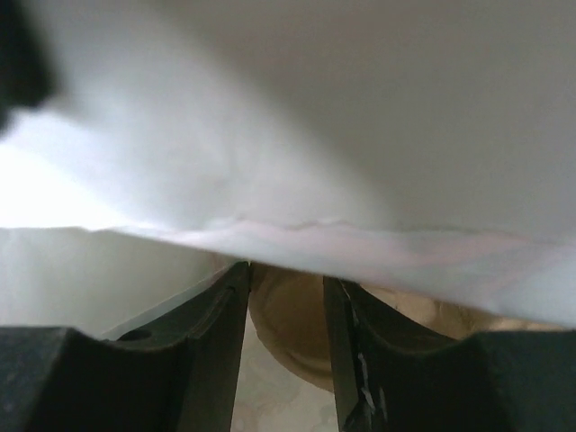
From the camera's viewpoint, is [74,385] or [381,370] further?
[381,370]

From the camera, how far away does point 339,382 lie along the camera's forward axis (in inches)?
3.84

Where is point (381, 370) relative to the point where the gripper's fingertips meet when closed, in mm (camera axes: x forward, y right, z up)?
(-93, 16, -5)

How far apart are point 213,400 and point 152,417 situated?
2.9cm

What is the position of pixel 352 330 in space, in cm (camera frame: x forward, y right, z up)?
(8.1, 1.5, -2.6)

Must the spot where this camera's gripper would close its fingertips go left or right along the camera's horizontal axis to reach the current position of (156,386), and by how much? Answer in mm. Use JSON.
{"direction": "left", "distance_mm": 19}

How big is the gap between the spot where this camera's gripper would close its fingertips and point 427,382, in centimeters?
10.6

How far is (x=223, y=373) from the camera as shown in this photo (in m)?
0.092

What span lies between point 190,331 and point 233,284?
38 millimetres

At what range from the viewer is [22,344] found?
0.108 ft

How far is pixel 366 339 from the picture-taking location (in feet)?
0.232

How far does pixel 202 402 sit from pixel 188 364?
1.6cm

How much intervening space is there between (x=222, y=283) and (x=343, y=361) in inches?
1.70

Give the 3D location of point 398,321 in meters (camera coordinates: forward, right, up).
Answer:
(0.081, 0.025, -0.023)

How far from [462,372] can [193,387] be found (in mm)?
47

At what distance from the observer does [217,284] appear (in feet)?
0.359

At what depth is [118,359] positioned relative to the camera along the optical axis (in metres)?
0.043

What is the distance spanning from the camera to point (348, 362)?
0.082 metres

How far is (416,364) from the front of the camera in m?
0.046

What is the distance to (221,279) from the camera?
11.5cm

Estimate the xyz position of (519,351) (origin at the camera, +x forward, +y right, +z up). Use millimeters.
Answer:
(32, 21, -12)

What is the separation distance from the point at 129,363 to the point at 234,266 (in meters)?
0.085
